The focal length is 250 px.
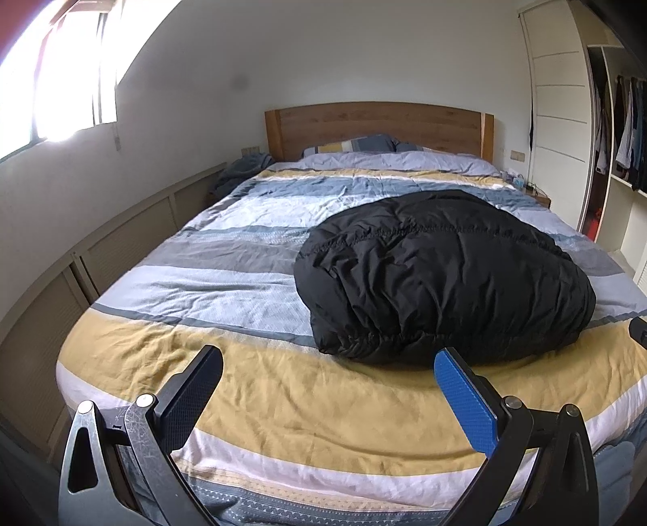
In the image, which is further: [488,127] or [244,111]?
[244,111]

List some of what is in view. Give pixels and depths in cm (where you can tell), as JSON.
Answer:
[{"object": "window", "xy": [53, 69]}, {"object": "black puffy quilted jacket", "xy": [441, 275], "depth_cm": 28.4}, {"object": "striped bed cover", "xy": [243, 364], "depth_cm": 32.9}]

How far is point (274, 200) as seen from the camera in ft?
3.225

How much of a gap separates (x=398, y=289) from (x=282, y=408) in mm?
204

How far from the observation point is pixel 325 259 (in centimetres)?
35.6

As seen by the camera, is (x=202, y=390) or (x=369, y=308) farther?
(x=369, y=308)

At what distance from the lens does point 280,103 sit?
1619mm

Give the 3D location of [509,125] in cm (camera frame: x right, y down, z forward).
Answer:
(154.6, -127.7, 141.1)

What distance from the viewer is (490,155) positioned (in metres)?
1.541

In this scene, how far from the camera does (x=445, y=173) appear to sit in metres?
1.346

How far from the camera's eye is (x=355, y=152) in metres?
1.554

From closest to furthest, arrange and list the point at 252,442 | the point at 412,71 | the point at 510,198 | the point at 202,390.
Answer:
the point at 202,390, the point at 252,442, the point at 510,198, the point at 412,71

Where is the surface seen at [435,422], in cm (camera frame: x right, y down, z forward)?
(12.7, 17.5, 23.9)

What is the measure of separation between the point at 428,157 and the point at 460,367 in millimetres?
1677

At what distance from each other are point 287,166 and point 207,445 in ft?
5.425

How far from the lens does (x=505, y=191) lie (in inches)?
41.44

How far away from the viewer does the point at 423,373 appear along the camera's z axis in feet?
0.988

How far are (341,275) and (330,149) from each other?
1.652 meters
